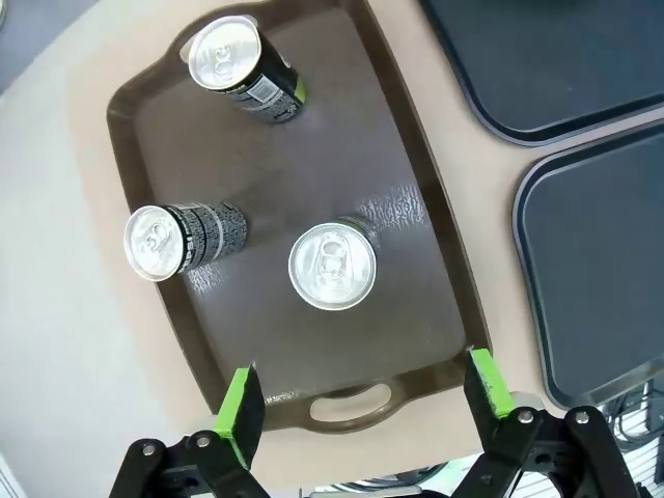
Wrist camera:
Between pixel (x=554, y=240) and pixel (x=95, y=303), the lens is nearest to pixel (x=554, y=240).
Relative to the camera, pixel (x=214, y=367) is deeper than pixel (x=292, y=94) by 98 mm.
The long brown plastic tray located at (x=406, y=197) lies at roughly 318 mm from the camera.
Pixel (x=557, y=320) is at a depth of 313 mm.
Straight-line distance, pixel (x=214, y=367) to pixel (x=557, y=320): 353 mm.
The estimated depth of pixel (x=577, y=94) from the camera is 276 mm.
